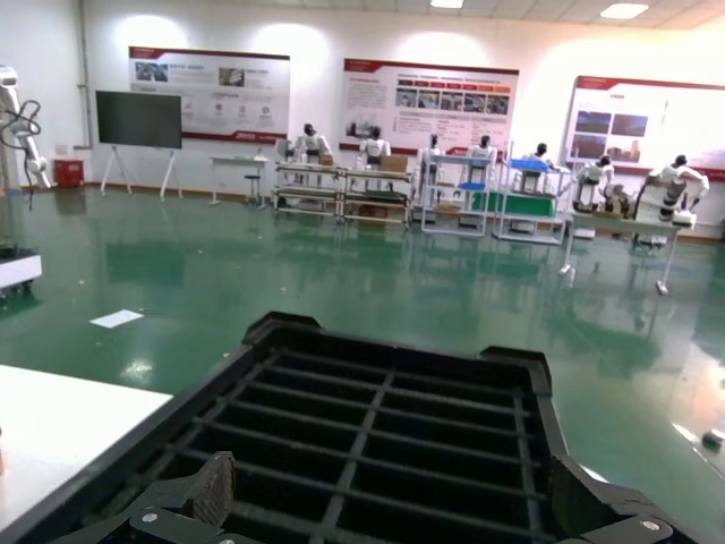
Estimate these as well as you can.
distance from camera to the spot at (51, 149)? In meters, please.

about 6.49 m

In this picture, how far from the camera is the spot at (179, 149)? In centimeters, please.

about 659 cm

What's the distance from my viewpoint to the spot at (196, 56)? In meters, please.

about 6.51 m

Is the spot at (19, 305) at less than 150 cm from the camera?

no

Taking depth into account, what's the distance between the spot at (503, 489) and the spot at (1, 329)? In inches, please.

about 114 in

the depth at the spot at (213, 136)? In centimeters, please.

about 670 cm

